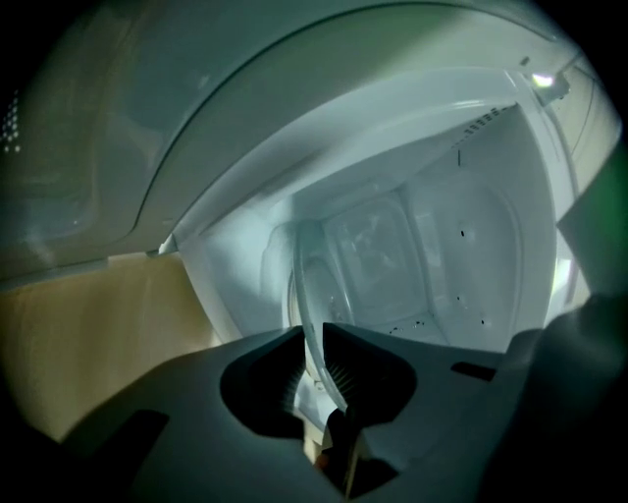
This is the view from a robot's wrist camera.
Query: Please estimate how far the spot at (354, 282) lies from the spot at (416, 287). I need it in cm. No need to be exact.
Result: I'd say 13 cm.
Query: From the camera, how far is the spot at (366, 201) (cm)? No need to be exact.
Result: 27 cm from the camera.
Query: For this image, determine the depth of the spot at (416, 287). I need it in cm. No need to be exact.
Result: Maybe 27 cm.
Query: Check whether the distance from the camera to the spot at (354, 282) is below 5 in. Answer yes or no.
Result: no
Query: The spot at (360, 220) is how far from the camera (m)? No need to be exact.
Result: Looks like 0.28 m.
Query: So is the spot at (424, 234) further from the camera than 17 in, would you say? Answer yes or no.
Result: no
